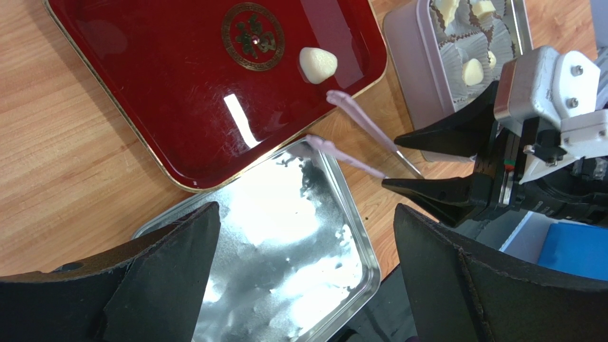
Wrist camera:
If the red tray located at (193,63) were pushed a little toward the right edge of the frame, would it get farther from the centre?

no

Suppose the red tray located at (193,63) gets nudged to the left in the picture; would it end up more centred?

no

